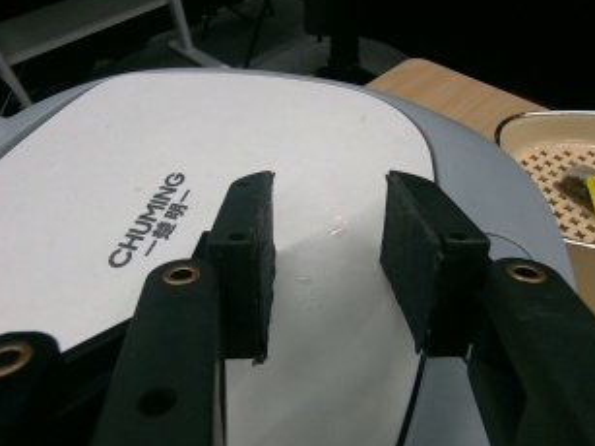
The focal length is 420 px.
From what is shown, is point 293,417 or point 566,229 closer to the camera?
point 293,417

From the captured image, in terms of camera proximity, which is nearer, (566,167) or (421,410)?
(421,410)

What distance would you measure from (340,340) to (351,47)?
5.373ft

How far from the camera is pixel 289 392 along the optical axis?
3.36 inches

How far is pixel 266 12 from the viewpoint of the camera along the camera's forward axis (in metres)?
2.136

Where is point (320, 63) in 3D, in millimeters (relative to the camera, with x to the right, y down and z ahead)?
(102, -701, 1837)

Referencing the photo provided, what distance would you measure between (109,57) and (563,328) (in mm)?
2354

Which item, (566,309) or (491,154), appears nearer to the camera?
(566,309)

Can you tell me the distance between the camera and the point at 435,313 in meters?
0.079

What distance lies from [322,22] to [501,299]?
1.722 metres

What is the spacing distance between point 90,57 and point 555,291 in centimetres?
231.4

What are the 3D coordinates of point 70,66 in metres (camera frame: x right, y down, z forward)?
(-1.053, -0.725, 1.952)

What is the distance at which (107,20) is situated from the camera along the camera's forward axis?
1741 mm

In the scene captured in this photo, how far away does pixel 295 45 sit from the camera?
195.2cm

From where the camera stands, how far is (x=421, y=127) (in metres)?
0.143

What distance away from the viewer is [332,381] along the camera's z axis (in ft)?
0.284

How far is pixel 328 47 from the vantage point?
1.923 meters
